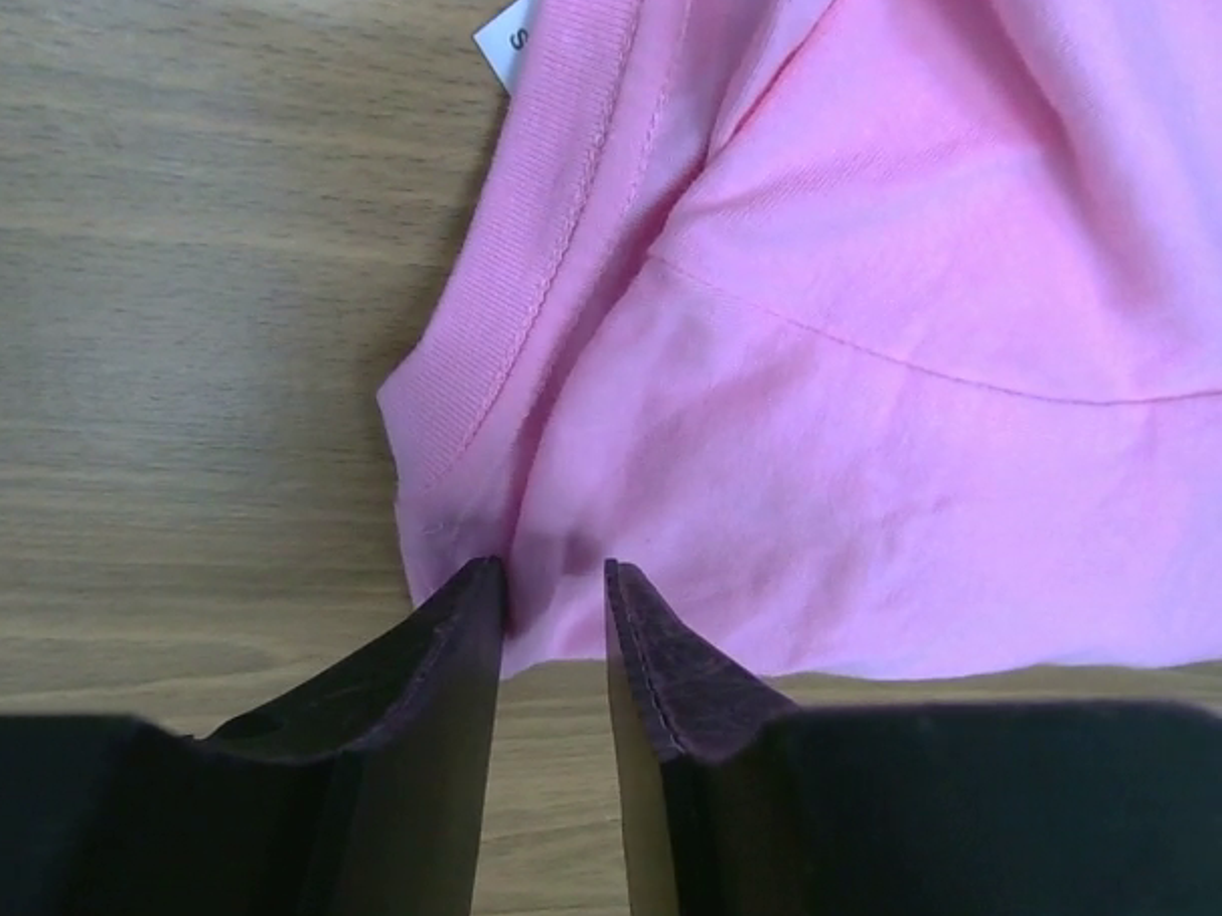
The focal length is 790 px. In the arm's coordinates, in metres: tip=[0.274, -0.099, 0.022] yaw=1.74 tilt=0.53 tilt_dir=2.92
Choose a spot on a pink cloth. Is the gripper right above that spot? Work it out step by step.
Pink cloth: pixel (826, 327)
Spot straight below the gripper: (549, 565)
Gap right in the image ~ 0.054 m
Gap up in the image ~ 0.044 m
Image right, in the arm's axes = (cos(yaw), sin(yaw)) = (cos(1.74), sin(1.74)) = (-0.168, 0.986)
Image up, in the arm's axes = (-sin(yaw), cos(yaw)) = (-0.986, -0.168)
Move = gap right * image right + gap up * image up = 0.054 * (-0.168, 0.986) + 0.044 * (-0.986, -0.168) = (-0.052, 0.046) m
Target = tip + move = (0.274, -0.099) + (-0.052, 0.046) = (0.222, -0.053) m
Length of the move = sqrt((-0.052)**2 + 0.046**2) = 0.069 m
Lined up (within 0.02 m)? 0.069 >= 0.02, so no
